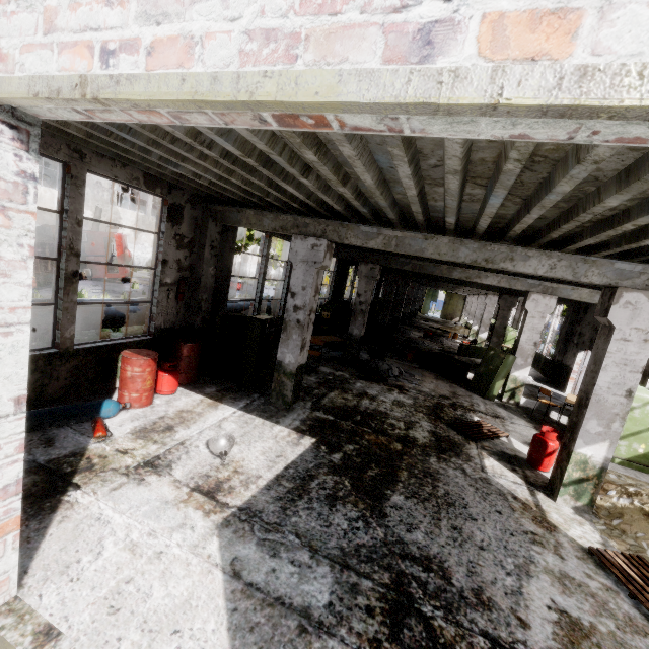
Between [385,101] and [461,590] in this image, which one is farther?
[461,590]

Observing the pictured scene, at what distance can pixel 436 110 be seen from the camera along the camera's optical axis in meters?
1.13

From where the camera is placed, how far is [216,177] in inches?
233

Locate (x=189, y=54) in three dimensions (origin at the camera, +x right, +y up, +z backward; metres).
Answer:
(-0.60, 1.19, -1.43)

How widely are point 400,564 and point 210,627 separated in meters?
2.20

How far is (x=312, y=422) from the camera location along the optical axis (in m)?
7.14

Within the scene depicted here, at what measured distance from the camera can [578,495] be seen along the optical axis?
5.75m

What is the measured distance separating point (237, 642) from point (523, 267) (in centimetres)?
650

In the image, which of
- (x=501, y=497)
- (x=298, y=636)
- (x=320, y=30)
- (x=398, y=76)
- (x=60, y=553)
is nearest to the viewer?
(x=398, y=76)

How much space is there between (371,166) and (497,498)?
5.78 m

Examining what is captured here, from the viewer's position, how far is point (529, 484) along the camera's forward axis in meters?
6.34

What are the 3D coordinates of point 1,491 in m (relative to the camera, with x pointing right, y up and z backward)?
(-2.53, -1.31, -2.54)

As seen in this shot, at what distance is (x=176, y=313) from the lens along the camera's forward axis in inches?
318

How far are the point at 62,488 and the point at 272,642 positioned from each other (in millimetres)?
3158

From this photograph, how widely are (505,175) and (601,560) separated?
17.6 ft

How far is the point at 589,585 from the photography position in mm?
4168

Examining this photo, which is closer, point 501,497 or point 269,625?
point 269,625

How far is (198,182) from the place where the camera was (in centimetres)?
687

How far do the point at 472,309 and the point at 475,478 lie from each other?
3029 cm

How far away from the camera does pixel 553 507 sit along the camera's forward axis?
572 centimetres

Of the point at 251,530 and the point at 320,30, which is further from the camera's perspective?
the point at 251,530

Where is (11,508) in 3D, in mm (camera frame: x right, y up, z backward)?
(-2542, -1496, -2637)

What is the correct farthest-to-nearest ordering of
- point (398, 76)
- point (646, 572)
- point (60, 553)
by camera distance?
point (646, 572)
point (60, 553)
point (398, 76)
